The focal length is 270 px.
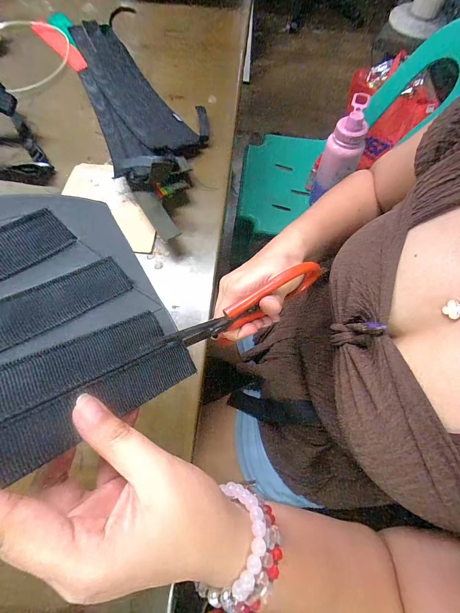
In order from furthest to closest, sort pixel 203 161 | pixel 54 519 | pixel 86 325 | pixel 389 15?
pixel 389 15 > pixel 203 161 > pixel 86 325 > pixel 54 519

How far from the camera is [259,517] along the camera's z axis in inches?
6.46

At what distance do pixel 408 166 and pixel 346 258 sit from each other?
0.579 ft

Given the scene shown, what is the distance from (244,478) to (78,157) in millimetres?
611

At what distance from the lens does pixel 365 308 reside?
0.754 feet

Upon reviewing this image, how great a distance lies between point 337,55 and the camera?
143.5 cm

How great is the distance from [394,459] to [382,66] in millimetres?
1612

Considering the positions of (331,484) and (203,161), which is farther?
(203,161)

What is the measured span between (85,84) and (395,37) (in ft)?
5.949

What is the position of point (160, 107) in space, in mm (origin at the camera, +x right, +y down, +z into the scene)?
(-126, -361, 499)

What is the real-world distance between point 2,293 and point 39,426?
7.3 centimetres

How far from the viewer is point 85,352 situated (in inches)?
6.28

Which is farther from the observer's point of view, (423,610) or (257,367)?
(257,367)

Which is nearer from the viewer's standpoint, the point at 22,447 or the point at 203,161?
the point at 22,447

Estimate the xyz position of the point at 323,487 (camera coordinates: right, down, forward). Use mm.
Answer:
(134, 259, 393)

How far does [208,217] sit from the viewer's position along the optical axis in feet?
1.422

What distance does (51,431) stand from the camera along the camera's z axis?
0.449ft

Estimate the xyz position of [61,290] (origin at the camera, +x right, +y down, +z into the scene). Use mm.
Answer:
(-100, -10, 164)

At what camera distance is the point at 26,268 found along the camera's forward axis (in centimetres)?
15.7

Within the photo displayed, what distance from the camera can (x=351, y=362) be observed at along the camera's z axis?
229 mm

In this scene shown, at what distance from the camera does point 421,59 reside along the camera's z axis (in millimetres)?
607

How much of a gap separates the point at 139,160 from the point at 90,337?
0.327 metres

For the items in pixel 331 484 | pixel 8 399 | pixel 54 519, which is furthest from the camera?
pixel 331 484
